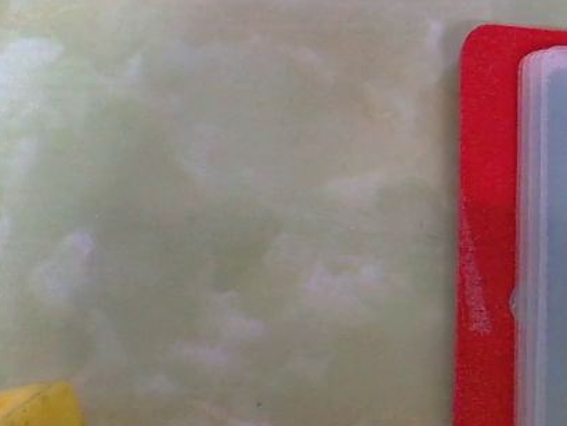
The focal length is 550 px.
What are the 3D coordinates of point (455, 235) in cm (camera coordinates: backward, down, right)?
(-10.3, 0.4, 3.4)

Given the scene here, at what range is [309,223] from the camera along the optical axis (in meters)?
0.104

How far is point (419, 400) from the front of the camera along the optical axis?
0.327 feet

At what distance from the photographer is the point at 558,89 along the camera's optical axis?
10.4 centimetres

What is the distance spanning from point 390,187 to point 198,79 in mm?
43

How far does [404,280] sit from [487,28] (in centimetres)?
5.4

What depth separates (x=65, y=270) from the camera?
0.103 metres

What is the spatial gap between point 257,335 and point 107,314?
0.090 ft

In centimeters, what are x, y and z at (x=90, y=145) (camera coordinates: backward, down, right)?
(-10.6, -1.3, -3.6)

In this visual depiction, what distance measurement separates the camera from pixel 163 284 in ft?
0.337

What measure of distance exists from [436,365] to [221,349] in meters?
0.040

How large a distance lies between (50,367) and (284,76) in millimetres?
69

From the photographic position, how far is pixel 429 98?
0.349ft

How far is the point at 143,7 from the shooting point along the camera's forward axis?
0.358 feet

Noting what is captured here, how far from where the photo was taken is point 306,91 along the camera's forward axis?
0.107 m

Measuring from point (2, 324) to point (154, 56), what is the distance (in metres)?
0.057

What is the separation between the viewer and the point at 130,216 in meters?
0.104

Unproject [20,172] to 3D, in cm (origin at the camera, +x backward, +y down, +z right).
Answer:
(-10.5, -0.8, -4.8)
